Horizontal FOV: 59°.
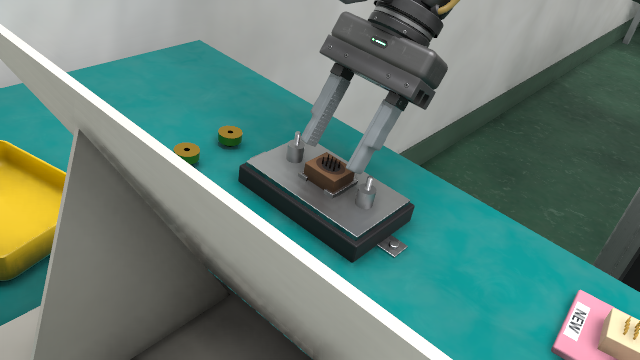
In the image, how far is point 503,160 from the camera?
228.2 cm

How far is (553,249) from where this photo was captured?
0.601m

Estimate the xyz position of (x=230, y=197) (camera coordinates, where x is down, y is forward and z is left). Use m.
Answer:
(0.005, 0.166, 0.026)

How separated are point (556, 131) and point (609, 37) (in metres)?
1.393

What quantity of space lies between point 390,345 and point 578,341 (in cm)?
40.4

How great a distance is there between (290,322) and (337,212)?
0.767 feet

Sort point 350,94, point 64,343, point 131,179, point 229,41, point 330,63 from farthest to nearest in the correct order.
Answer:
point 350,94, point 330,63, point 229,41, point 64,343, point 131,179

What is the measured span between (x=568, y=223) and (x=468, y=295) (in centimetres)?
164.9

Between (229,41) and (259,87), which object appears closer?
(259,87)

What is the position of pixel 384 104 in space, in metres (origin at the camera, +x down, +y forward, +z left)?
(-0.071, 0.536, -0.061)

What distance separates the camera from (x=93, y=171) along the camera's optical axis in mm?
303

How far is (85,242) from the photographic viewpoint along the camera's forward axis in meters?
0.324

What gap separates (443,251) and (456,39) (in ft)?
4.715

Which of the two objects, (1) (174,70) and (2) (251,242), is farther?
(1) (174,70)

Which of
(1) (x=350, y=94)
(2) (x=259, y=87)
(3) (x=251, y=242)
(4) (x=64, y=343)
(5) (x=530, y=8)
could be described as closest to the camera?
(3) (x=251, y=242)

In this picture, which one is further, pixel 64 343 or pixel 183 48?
pixel 183 48

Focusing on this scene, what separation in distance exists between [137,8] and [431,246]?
0.617 m

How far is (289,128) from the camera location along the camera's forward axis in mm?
715

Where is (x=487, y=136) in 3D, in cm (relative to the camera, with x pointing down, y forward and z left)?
(-18.5, 242.3, -71.1)

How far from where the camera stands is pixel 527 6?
7.259ft

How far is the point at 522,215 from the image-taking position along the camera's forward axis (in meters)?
1.997

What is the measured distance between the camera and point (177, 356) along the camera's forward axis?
423 millimetres

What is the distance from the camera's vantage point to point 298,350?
0.444m
